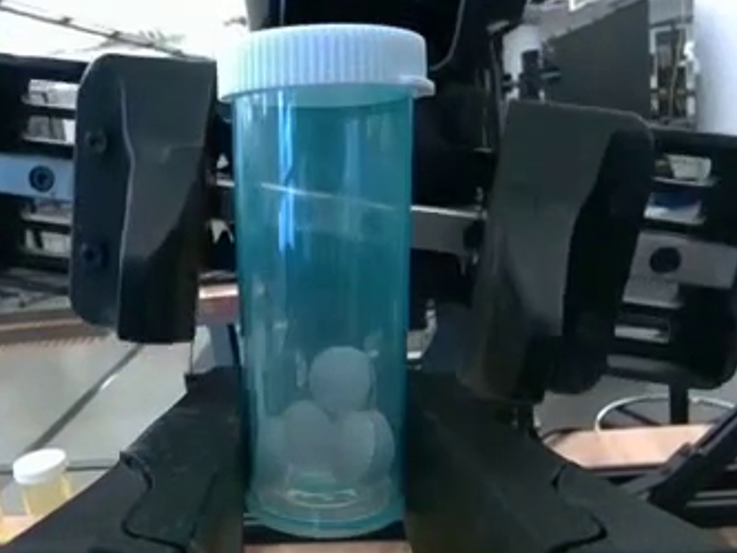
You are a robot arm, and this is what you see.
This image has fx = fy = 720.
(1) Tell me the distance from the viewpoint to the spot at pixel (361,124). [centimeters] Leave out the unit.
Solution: 8.7
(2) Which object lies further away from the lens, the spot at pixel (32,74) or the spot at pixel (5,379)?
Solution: spot at pixel (5,379)
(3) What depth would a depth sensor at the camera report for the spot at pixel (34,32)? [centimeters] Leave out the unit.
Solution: 482.0
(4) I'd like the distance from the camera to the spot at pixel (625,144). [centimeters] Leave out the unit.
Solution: 15.0
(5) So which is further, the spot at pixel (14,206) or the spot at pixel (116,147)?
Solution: spot at pixel (14,206)
